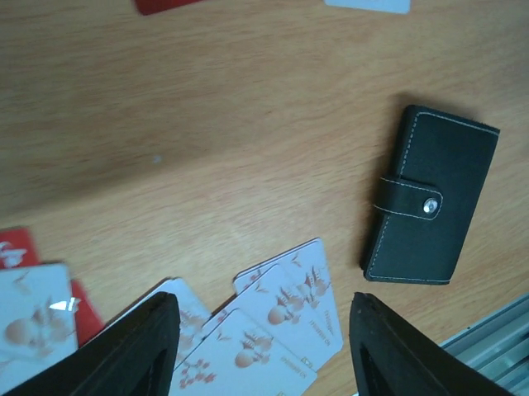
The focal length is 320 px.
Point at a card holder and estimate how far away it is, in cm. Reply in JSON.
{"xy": [431, 187], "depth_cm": 18.4}
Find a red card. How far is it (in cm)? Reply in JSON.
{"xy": [17, 247], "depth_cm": 12.9}
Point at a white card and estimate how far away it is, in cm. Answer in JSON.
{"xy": [241, 360], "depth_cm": 18.4}
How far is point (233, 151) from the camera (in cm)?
15.4
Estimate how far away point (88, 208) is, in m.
0.136
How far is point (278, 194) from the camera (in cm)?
16.9
